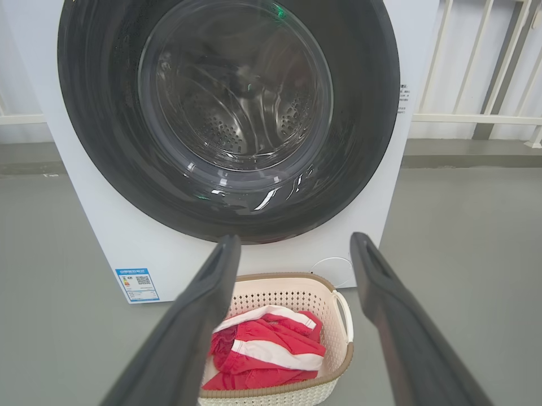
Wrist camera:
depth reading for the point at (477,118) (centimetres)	126.7
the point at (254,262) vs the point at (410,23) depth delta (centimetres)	19.2
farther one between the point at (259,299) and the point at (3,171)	point at (3,171)
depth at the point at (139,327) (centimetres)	60.7
